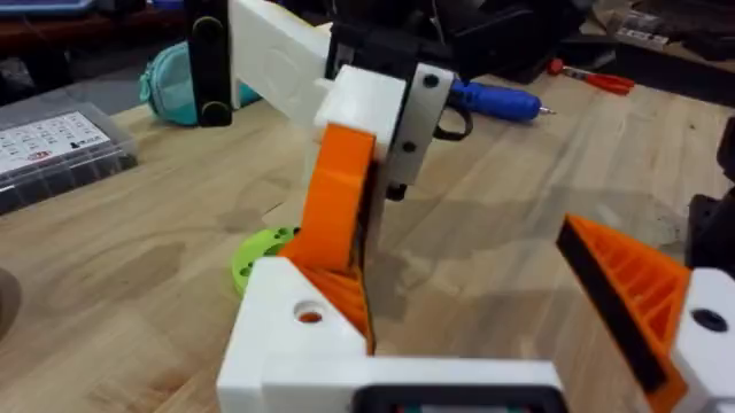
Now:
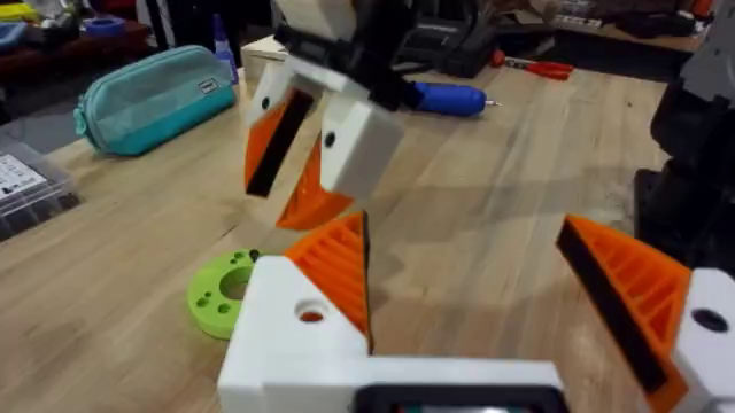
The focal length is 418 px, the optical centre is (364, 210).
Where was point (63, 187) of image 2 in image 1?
[124, 148]
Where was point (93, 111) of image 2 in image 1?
[158, 79]
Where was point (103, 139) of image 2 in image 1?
[164, 107]
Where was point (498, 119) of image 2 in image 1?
[551, 128]
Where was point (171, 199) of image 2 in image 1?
[222, 170]
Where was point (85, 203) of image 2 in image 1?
[142, 165]
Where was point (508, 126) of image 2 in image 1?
[560, 136]
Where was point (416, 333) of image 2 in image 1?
[448, 329]
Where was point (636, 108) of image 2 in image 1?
[699, 131]
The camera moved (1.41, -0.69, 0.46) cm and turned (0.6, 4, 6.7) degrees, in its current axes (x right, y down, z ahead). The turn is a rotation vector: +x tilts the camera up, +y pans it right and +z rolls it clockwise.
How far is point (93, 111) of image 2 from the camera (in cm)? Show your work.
Match in image 1: (158, 79)
Lens distortion: small
Without the rotation = (158, 79) rotated by (-0.6, -4, -6.7) degrees = (107, 106)
Parallax in x = 107 − 93 = 14 px
Pixels from centre = 107 − 364 = -257 px
Depth = (focal length × move right − pixels from centre × move ahead) / parallax = (418 × 1.41 − (-257) × 0.46) / 14 = (589.38 − (-118.22)) / 14 = 707.6 / 14 = 50.5 cm
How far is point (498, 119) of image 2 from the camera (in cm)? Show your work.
Match in image 1: (551, 128)
Lens distortion: small
Without the rotation = (551, 128) rotated by (-0.6, -4, -6.7) degrees = (507, 116)
Parallax in x = 507 − 498 = 9 px, too small to triangulate
Estimated depth ≈ 66.4 cm
